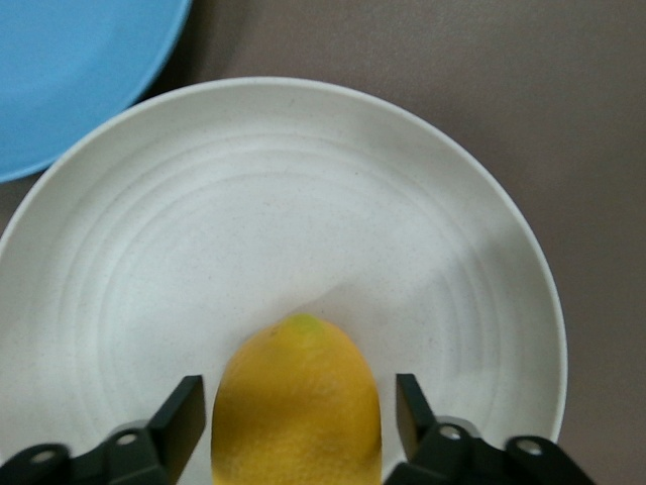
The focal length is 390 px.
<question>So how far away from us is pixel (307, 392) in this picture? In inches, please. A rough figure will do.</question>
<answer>Somewhere near 5 inches.</answer>
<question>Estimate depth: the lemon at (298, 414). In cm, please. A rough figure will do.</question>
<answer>12 centimetres.</answer>
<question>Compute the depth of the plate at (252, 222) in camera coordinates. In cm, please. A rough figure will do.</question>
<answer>16 centimetres or so.</answer>
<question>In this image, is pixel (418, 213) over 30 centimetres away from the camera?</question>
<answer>No</answer>
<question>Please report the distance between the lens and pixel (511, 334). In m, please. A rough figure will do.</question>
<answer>I'd estimate 0.15 metres.</answer>
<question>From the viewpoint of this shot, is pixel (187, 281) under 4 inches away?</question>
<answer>No</answer>
